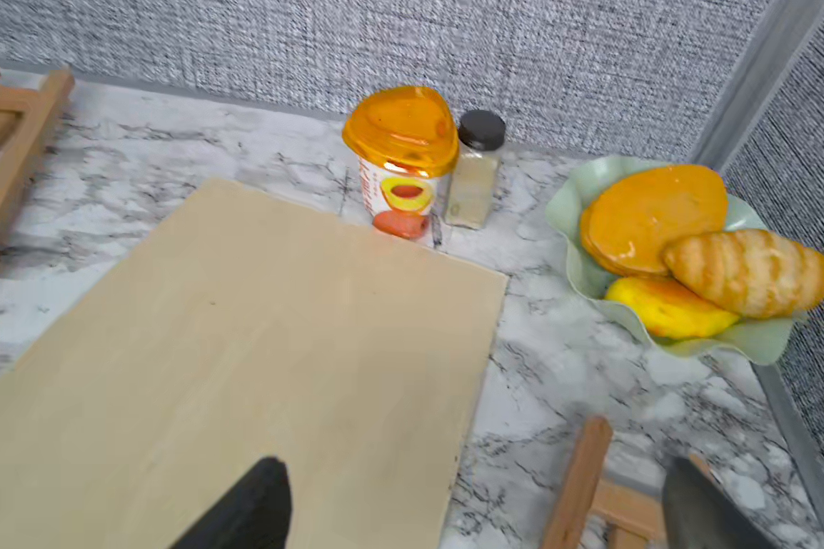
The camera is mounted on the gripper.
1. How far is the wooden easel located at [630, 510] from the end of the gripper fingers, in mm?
Close to 265 mm.
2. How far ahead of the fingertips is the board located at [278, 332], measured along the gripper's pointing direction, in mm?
Roughly 238 mm.
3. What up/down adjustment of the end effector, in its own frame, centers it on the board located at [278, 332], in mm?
Move the gripper 158 mm down.
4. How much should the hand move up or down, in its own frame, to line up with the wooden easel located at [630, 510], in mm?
It's 207 mm down.
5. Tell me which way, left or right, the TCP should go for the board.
Left, judging by the image.
